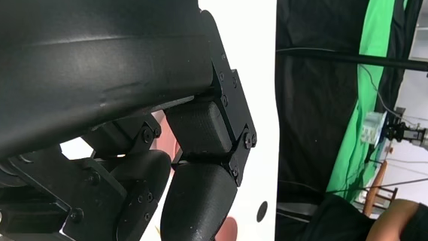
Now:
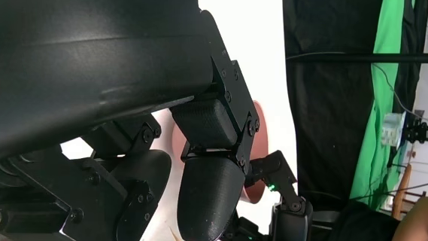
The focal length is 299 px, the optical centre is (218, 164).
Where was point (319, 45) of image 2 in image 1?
[309, 41]
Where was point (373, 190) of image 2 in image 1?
[349, 184]
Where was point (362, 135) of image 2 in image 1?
[343, 133]
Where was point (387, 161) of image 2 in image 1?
[364, 157]
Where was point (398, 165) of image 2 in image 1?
[375, 161]
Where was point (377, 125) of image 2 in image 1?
[359, 123]
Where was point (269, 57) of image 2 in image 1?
[259, 54]
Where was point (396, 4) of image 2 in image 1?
[386, 8]
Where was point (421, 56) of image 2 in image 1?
[405, 63]
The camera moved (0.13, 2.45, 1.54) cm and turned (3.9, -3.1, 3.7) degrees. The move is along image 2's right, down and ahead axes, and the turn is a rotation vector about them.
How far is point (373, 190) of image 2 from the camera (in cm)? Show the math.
Match in image 1: (349, 184)
Lens distortion: small
With the camera's turn undone = (349, 184) rotated by (-3.9, 3.1, -3.7) degrees = (371, 196)
Parallax in y = 196 - 190 = 6 px, too small to triangulate
Depth ~ 113.4 cm
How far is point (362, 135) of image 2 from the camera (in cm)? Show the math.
Match in image 1: (343, 133)
Lens distortion: small
With the camera's turn undone = (343, 133) rotated by (-3.9, 3.1, -3.7) degrees = (360, 144)
Parallax in y = 144 - 135 = 9 px, too small to triangulate
Depth ~ 92.1 cm
